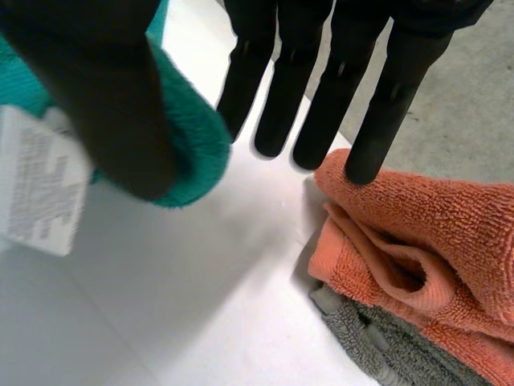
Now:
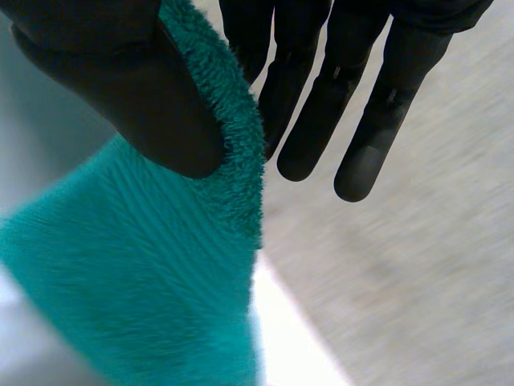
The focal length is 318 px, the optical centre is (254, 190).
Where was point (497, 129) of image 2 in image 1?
out of view
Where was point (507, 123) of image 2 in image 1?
out of view
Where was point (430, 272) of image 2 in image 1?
[491, 68]
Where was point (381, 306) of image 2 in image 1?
[437, 113]
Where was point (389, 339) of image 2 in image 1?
[445, 142]
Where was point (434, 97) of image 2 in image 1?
out of view
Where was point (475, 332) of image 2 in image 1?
out of view
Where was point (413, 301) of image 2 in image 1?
[470, 101]
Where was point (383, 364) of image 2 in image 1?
[438, 166]
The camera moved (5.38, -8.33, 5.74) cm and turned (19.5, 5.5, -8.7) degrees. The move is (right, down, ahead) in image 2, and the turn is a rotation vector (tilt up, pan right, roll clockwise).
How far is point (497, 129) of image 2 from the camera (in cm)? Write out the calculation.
In image 1: out of view, so can't triangulate
Estimated depth: about 45.6 cm
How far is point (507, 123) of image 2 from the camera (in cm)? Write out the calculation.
In image 1: out of view, so can't triangulate
Estimated depth: about 45.1 cm
